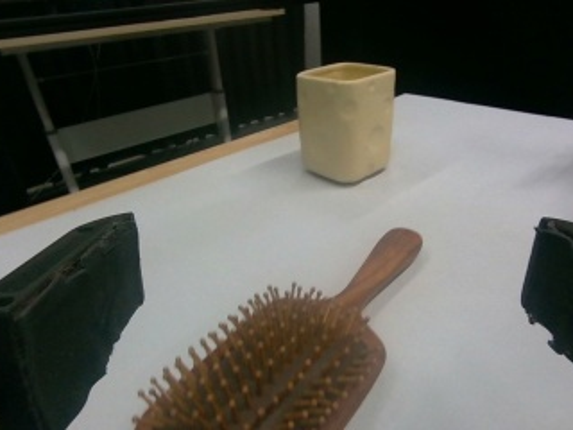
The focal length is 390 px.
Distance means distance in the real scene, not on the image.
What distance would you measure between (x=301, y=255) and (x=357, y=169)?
0.14 metres

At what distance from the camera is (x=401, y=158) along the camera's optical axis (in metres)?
0.47

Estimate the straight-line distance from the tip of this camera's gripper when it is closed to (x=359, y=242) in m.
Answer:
0.22

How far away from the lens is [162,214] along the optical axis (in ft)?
1.30

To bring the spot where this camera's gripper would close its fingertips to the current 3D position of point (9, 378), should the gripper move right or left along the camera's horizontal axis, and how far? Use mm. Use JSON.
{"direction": "left", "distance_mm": 54}

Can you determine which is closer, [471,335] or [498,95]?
[471,335]

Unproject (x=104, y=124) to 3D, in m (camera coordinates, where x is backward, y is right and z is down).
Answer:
(-1.647, -0.769, -0.383)

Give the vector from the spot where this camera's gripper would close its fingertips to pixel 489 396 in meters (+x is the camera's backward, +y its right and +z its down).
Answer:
(-0.088, 0.094, 0.089)

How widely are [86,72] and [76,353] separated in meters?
1.81

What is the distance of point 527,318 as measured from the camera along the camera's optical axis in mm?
243

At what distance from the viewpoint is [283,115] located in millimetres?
2766

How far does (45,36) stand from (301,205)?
0.95m

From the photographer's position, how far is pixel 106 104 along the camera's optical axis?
5.523 ft

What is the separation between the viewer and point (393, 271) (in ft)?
0.89

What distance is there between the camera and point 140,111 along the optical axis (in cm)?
172.0

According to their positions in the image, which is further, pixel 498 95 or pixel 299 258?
pixel 498 95

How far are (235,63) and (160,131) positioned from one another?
804 millimetres

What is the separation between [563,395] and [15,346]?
0.799 ft

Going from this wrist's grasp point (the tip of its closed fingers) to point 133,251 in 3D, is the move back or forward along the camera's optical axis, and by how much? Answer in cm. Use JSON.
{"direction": "back", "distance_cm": 2.2}

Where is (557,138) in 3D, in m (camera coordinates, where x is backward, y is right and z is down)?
(-0.494, 0.353, -0.099)

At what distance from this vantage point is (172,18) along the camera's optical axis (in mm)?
1156

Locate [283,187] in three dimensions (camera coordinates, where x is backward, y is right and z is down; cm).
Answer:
(-42.8, -0.3, -3.0)

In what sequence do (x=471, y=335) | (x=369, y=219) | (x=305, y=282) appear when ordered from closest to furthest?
1. (x=471, y=335)
2. (x=305, y=282)
3. (x=369, y=219)

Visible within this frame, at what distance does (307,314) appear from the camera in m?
0.22

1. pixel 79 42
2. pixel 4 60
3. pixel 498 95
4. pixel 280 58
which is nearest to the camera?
pixel 498 95

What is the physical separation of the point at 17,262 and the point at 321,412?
0.989ft
